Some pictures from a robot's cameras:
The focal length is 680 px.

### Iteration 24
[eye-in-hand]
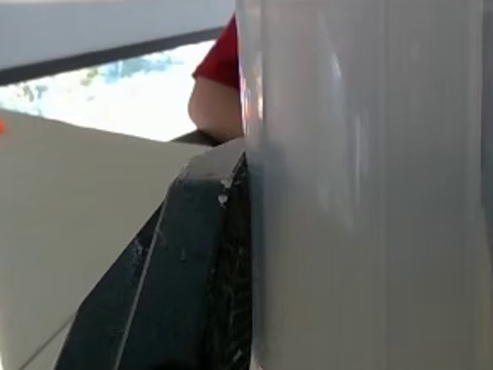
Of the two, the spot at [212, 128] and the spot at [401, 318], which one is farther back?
the spot at [212, 128]

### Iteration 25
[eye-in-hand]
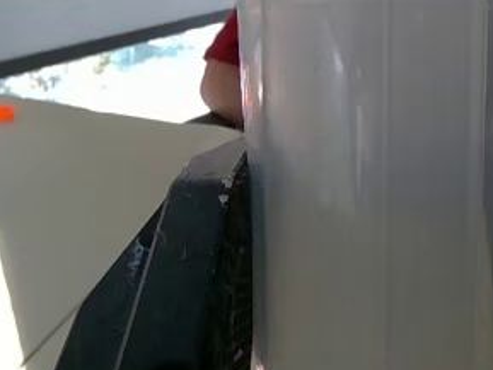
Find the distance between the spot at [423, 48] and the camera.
7 cm
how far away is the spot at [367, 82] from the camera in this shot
7 cm
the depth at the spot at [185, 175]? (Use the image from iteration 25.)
9 cm
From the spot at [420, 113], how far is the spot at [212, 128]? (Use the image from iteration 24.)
94 cm
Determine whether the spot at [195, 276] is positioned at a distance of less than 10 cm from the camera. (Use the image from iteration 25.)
yes
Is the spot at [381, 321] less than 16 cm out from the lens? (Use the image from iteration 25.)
yes
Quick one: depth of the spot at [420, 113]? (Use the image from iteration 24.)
7 cm
